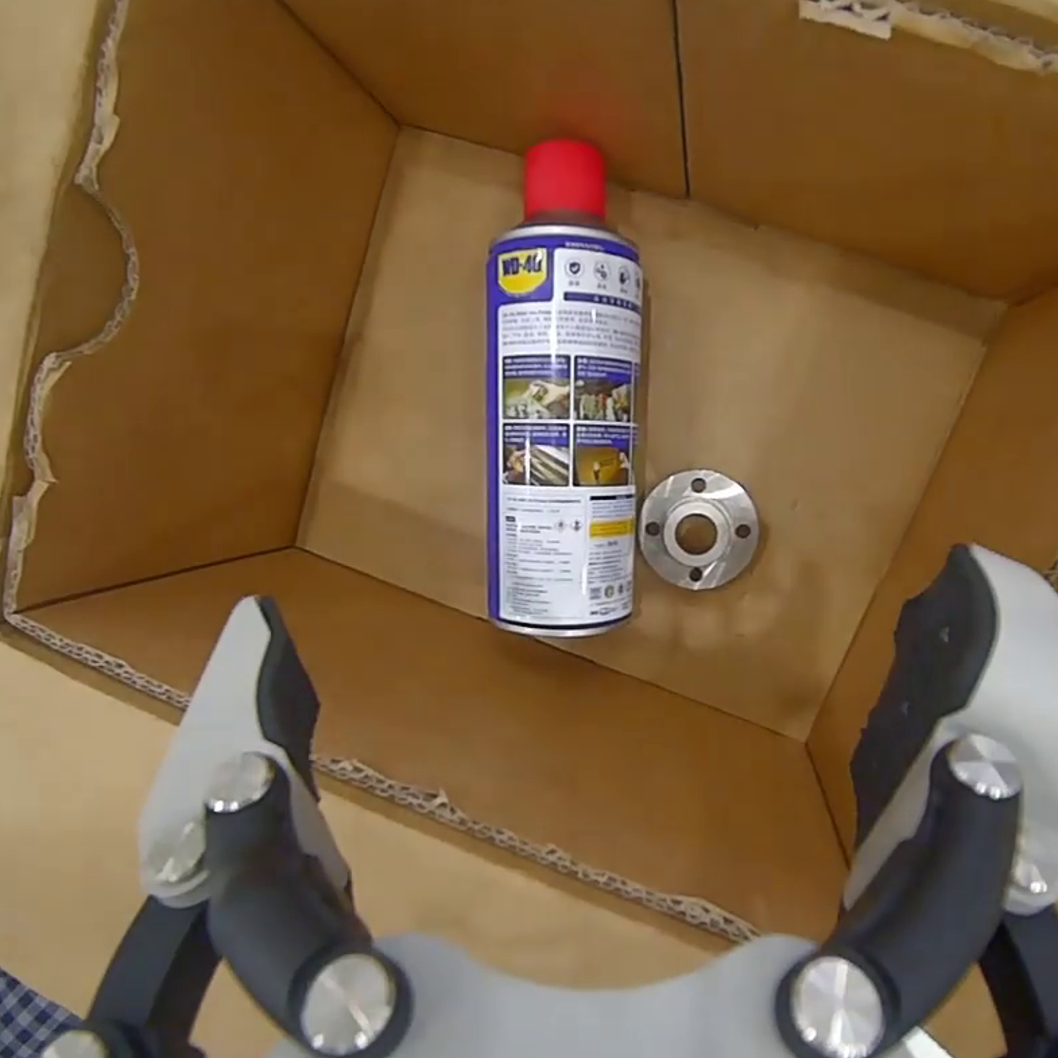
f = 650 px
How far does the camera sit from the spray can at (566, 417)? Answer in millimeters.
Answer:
About 250 millimeters
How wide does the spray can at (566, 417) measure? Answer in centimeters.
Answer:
About 6.0 centimeters
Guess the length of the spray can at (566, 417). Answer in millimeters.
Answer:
About 200 millimeters
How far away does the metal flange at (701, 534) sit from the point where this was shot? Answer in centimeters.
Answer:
About 30.8 centimeters
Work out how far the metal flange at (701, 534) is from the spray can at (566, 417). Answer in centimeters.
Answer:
About 9.3 centimeters
